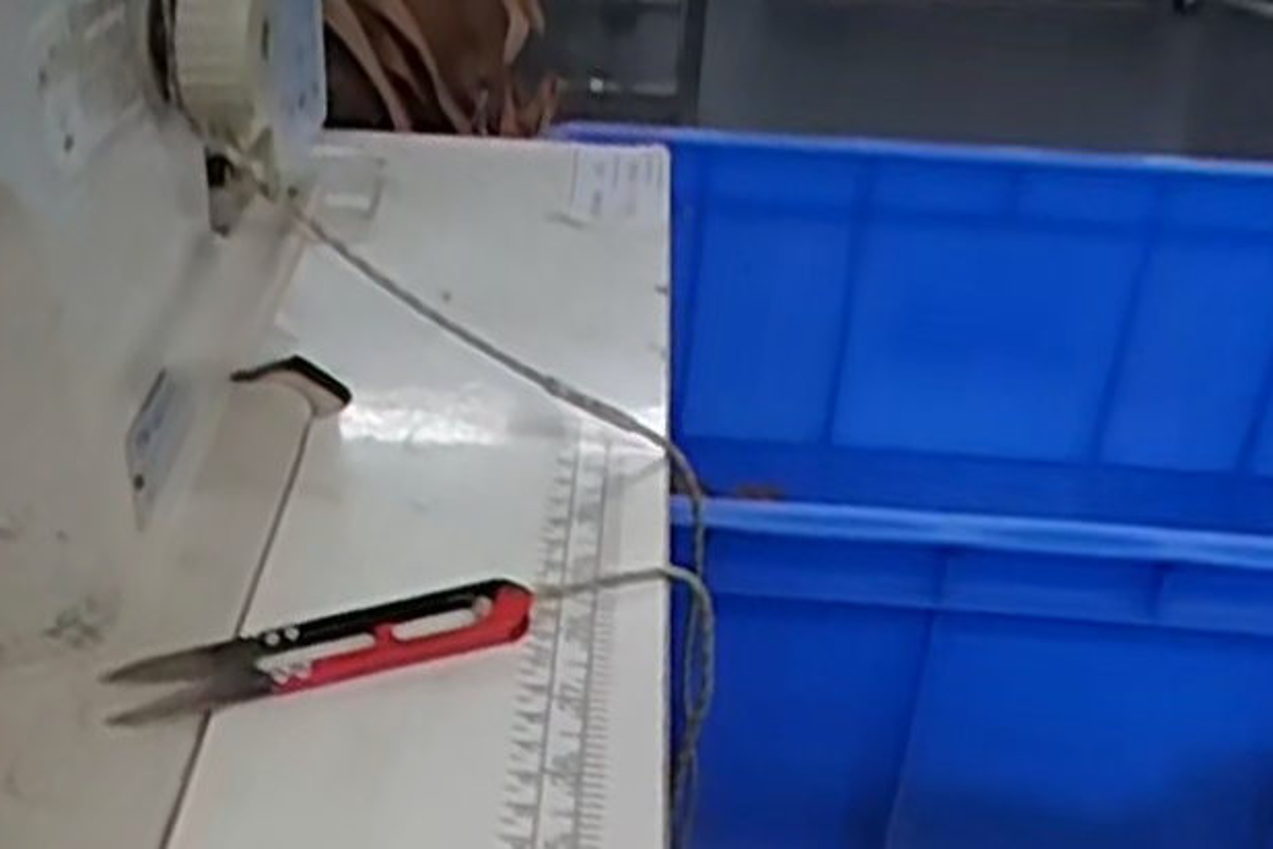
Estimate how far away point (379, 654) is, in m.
0.398
